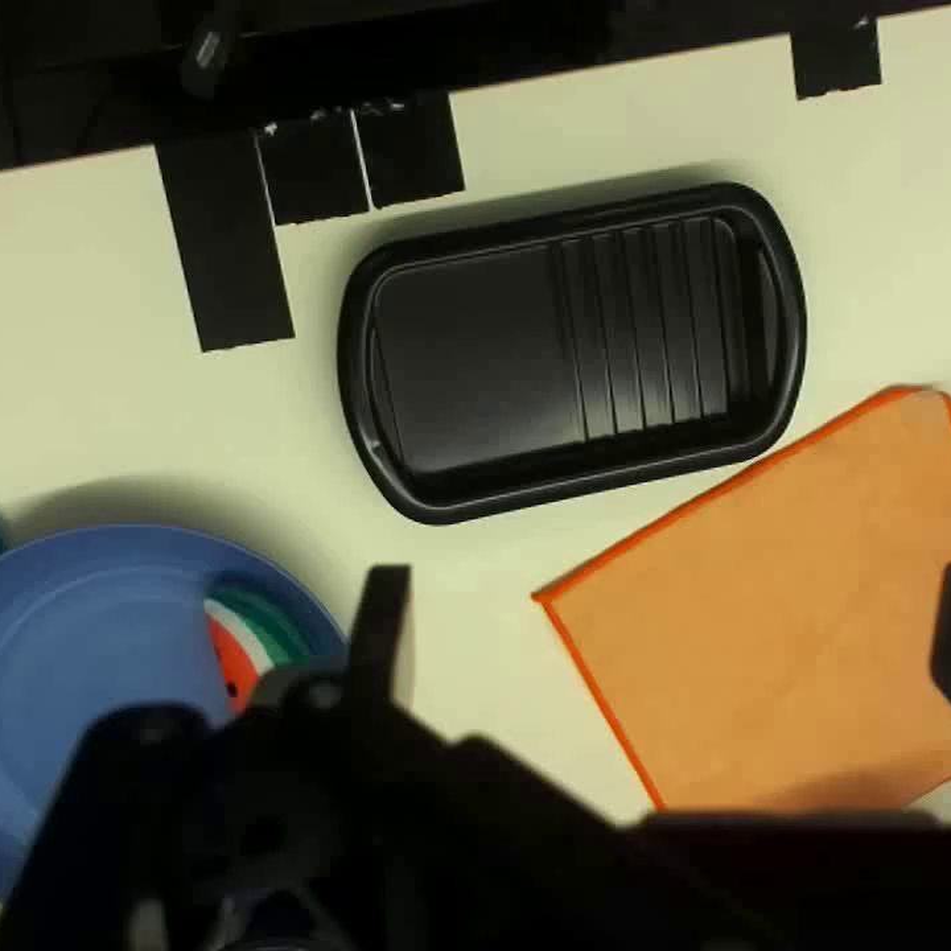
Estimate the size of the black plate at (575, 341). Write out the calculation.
Physical span ~ 25.3 cm
Opposite edges: (343, 398), (803, 306)
Apparent span = sqrt((803 - 343)**2 + (398 - 306)**2) = 469 px
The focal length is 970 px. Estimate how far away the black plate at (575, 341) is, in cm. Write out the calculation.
Depth = focal length * physical span / apparent span = 970 * 25.3 / 469 = 52.3 cm
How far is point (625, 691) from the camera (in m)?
0.608
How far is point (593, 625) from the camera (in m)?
0.593
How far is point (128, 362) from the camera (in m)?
0.511
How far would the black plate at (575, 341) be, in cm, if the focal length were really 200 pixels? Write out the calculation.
Depth = focal length * physical span / apparent span = 200 * 25.3 / 469 = 10.8 cm
